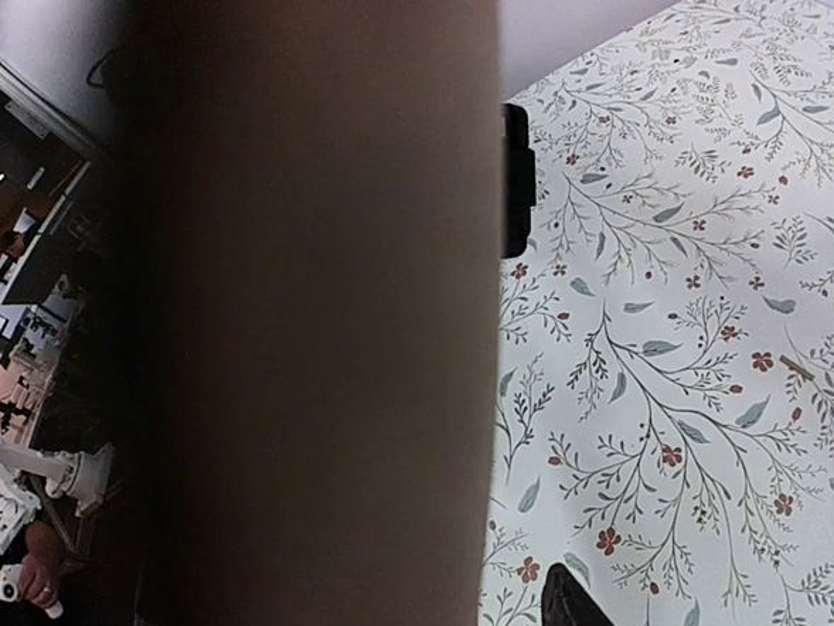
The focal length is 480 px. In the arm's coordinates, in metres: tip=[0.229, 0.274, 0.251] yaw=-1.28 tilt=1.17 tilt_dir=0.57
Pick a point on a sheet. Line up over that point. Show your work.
Sheet: at (694, 411)
Going straight down, the gripper lands at: (660, 609)
Offset right in the picture ≈ 0.051 m
Offset up in the picture ≈ 0.130 m
Picture right, in the arm's axes = (cos(yaw), sin(yaw)) = (cos(-1.28), sin(-1.28)) = (0.287, -0.958)
Picture up, in the arm's axes = (-sin(yaw), cos(yaw)) = (0.958, 0.287)
Move = offset right * picture right + offset up * picture up = 0.051 * (0.287, -0.958) + 0.130 * (0.958, 0.287) = (0.139, -0.012) m
New position = tip + move = (0.229, 0.274) + (0.139, -0.012) = (0.368, 0.262) m
Distance to move = sqrt(0.139^2 + (-0.012)^2) = 0.140 m
Already lined up (within 0.02 m)? 0.140 >= 0.02, so no
